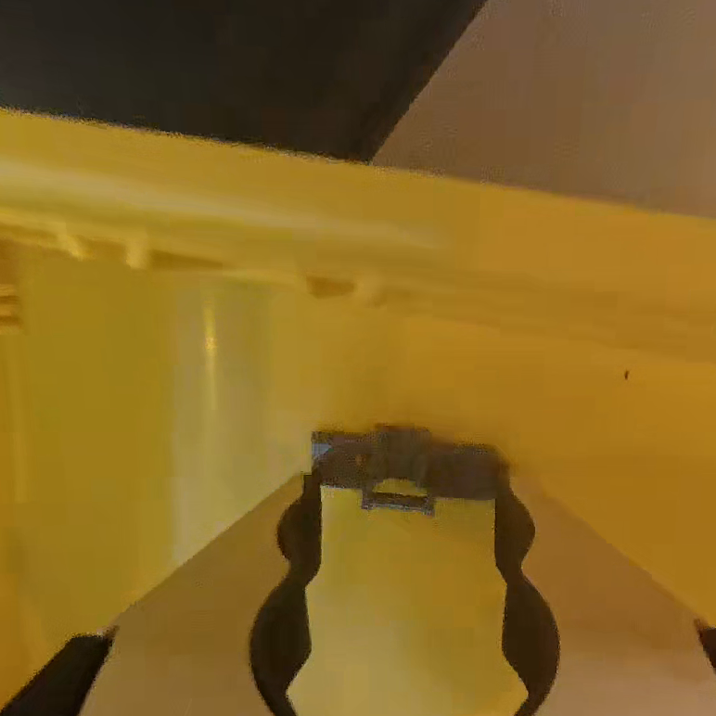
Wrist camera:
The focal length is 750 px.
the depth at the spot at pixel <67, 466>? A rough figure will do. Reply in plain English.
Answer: It's about 17 cm away.
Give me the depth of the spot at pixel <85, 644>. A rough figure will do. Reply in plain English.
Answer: The depth is 9 cm.
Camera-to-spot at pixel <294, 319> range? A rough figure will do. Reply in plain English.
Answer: That's 16 cm.
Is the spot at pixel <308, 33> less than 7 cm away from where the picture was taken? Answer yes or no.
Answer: No
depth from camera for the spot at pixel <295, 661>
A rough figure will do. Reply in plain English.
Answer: Close to 10 cm.
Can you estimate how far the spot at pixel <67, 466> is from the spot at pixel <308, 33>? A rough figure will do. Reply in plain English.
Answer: Roughly 10 cm.
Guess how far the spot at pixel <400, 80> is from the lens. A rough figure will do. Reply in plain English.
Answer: I'd say 15 cm.
